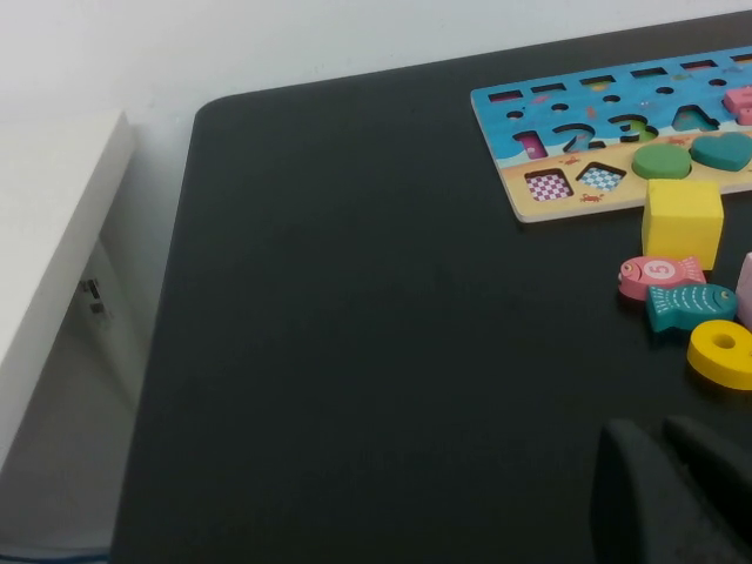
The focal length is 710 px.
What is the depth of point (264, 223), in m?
0.47
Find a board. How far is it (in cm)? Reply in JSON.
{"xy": [565, 134], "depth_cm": 50.3}
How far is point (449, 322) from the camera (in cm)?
37.3
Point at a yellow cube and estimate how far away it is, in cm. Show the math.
Location: (683, 220)
Endpoints: (679, 258), (687, 181)
Size in the image = √((687 - 679)² + (258 - 181)²) = 77 px
Real size ≈ 4.4 cm
Depth = focal length × real size / size in the image = 710 × 4.4 / 77 = 40.6 cm
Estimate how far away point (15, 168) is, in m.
0.55
